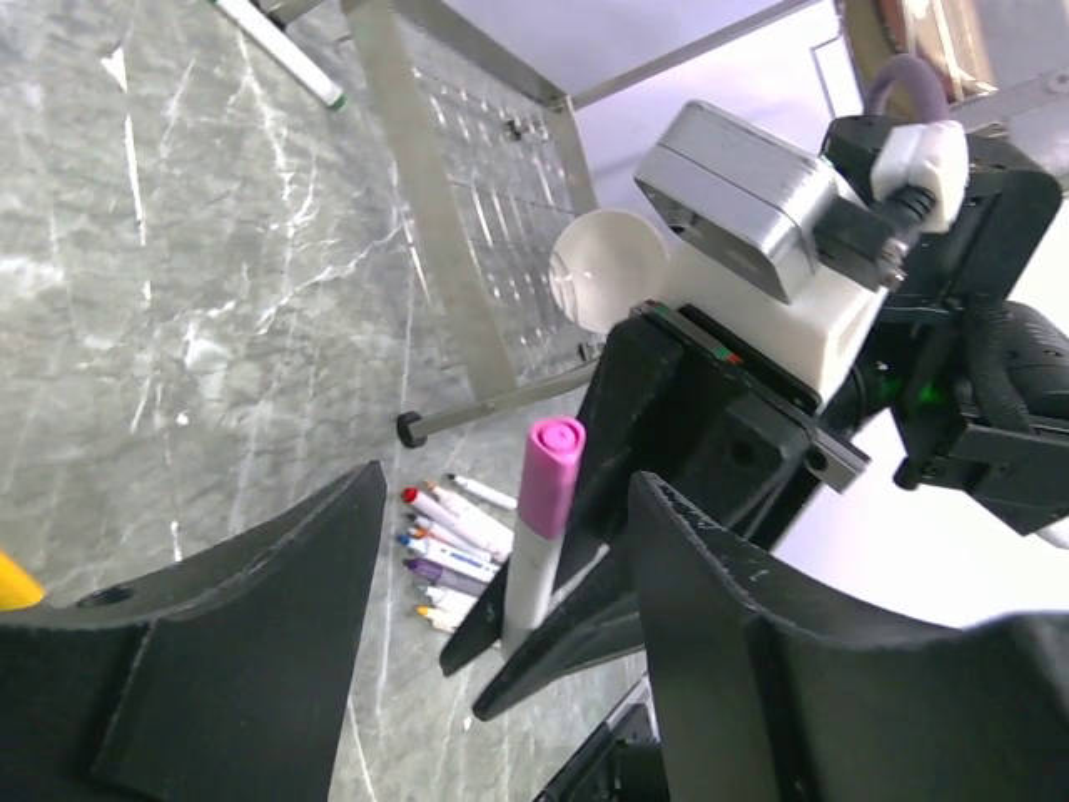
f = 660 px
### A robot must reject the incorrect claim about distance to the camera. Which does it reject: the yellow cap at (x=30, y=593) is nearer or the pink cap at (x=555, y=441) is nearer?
the yellow cap is nearer

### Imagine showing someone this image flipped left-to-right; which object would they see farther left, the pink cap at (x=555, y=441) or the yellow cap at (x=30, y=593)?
the pink cap

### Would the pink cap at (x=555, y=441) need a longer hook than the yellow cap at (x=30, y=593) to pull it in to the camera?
no

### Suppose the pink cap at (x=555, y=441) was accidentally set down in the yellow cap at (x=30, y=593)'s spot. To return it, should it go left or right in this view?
right

